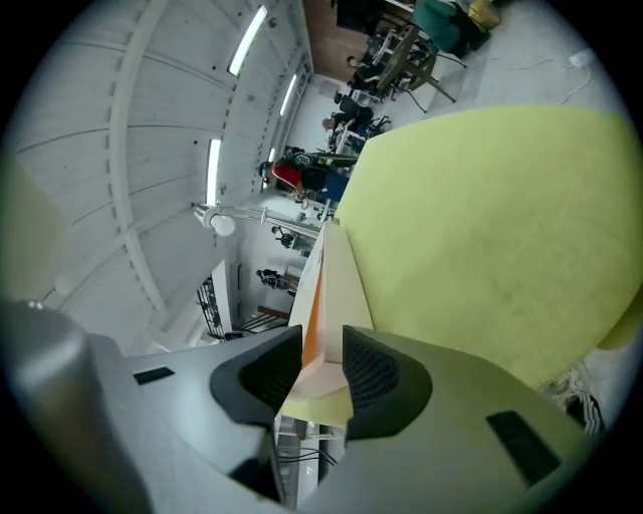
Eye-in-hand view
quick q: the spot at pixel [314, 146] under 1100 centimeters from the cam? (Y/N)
Y

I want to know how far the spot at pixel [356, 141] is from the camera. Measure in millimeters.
Its depth is about 2679 millimeters.

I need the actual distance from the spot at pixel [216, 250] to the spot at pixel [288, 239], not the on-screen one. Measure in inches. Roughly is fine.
About 77 inches.

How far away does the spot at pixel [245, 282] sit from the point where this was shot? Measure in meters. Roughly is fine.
5.63 meters, roughly.

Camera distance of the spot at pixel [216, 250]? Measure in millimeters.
Close to 3502 millimeters.

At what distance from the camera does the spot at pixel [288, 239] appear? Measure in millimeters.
3682 millimeters, roughly.

